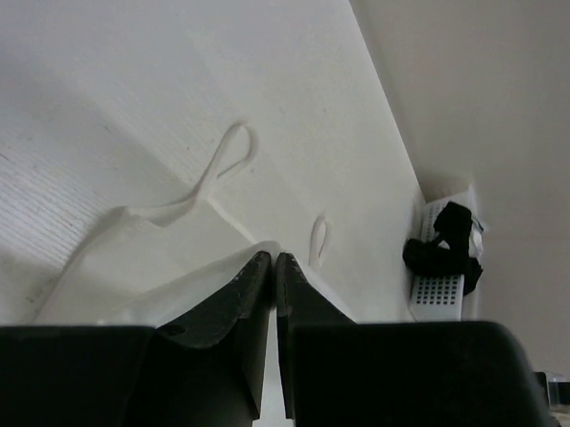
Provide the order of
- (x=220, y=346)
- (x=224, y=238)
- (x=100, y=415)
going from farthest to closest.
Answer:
(x=224, y=238)
(x=220, y=346)
(x=100, y=415)

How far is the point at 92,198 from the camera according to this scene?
229 millimetres

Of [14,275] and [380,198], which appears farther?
[380,198]

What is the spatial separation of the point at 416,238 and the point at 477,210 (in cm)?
20.4

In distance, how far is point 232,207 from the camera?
1.094 ft

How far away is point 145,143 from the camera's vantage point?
0.260 m

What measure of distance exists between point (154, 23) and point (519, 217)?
0.905 metres

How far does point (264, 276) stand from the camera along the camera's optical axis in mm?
122

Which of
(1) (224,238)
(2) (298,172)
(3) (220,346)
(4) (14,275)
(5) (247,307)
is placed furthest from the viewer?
(2) (298,172)

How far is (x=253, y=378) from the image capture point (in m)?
0.106

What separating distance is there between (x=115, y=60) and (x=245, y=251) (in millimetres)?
181

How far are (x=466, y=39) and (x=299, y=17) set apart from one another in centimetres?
30.3

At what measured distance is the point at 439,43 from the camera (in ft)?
1.957

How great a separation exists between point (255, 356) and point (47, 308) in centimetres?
15.7

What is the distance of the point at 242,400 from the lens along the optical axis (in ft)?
0.279

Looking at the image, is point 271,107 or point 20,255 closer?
point 20,255

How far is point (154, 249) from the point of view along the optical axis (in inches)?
10.40

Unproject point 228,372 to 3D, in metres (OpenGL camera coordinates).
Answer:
(-0.010, -0.029, -0.067)

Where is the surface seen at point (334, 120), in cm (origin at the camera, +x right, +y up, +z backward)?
(6.6, 12.5, -50.4)

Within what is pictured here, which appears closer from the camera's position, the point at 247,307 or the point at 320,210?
the point at 247,307

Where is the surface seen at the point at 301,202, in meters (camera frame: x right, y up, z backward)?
(0.019, 0.012, -0.431)

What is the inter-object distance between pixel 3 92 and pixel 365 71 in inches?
20.24

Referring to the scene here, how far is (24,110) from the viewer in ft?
0.652
